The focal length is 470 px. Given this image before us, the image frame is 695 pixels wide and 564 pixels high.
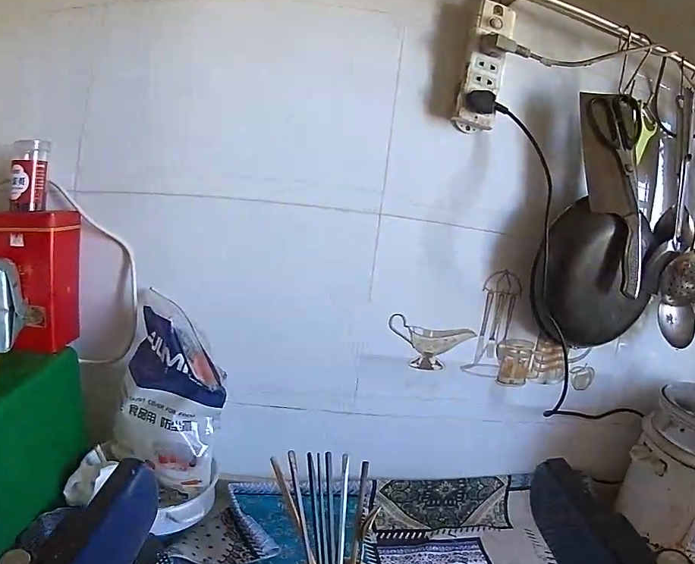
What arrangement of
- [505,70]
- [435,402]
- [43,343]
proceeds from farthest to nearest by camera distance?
[435,402] → [505,70] → [43,343]

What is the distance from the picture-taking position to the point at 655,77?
0.611 metres

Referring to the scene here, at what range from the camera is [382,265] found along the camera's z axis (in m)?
0.639

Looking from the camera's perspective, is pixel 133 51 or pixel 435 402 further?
pixel 435 402

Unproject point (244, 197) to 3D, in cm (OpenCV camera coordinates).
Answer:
(-13.6, -11.4, 60.6)

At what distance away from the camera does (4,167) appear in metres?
0.555

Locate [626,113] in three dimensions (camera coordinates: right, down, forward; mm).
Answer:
(389, -248, 544)

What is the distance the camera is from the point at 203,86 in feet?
1.882

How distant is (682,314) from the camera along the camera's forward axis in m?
0.627

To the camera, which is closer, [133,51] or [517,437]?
[133,51]

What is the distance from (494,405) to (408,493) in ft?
0.646

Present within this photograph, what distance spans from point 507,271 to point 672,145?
1.275 feet

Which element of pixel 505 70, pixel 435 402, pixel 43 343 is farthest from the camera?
pixel 435 402

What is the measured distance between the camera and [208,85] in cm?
57.4

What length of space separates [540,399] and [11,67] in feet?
3.283

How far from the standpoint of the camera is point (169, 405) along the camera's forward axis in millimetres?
529

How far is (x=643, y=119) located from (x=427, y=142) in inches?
12.83

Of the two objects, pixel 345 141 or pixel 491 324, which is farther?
pixel 491 324

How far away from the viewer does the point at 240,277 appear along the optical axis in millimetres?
625

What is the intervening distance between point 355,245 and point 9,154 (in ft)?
1.792

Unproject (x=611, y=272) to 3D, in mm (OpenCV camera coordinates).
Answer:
(372, -22, 587)

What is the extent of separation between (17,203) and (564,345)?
79.1 cm

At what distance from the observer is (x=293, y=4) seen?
1.847 ft
